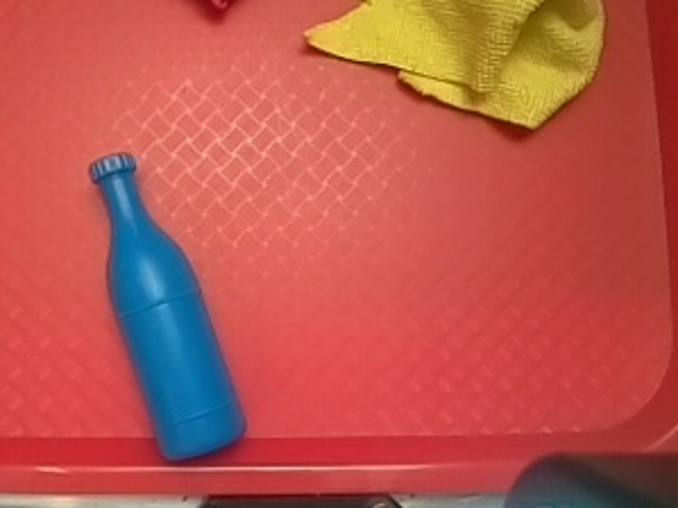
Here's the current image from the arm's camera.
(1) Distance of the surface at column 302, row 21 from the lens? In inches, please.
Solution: 11.7
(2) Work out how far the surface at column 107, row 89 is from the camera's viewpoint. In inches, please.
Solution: 11.2
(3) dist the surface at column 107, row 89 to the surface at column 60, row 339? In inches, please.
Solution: 3.9
